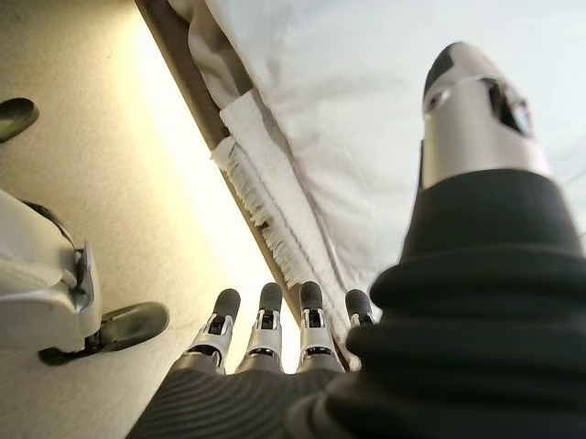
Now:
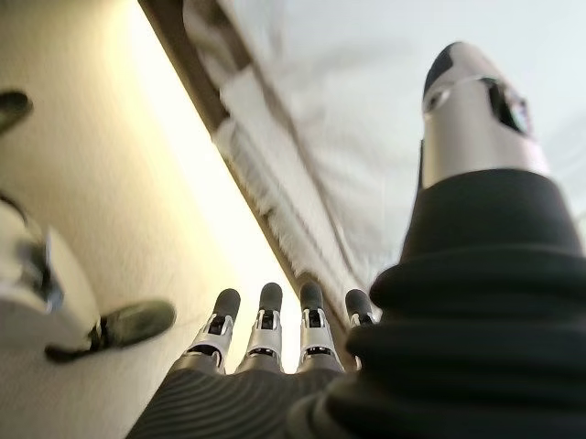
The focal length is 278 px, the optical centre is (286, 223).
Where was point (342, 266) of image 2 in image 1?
[334, 281]
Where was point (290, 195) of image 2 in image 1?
[285, 210]
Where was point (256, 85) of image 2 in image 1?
[255, 107]
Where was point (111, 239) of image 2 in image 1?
[109, 245]
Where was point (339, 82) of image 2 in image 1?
[332, 110]
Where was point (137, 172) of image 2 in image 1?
[138, 180]
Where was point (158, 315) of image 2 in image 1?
[152, 319]
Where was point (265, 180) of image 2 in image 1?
[261, 195]
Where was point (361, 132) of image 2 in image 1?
[352, 156]
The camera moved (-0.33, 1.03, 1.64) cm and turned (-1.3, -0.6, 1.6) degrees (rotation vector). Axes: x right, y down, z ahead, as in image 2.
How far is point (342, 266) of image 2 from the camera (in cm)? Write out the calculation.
Same point in image 1: (334, 281)
Lens distortion: small
With the camera's turn undone = (334, 281) rotated by (1.3, 0.6, -1.6) degrees = (338, 273)
Disparity in y = 273 − 266 = 7 px, too small to triangulate
Depth by eye ≈ 30.7 cm
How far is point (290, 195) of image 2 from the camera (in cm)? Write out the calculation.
Same point in image 1: (285, 210)
Lens distortion: small
With the camera's turn undone = (285, 210) rotated by (1.3, 0.6, -1.6) degrees = (287, 204)
Disparity in y = 204 − 195 = 9 px, too small to triangulate
Depth by eye ≈ 33.2 cm
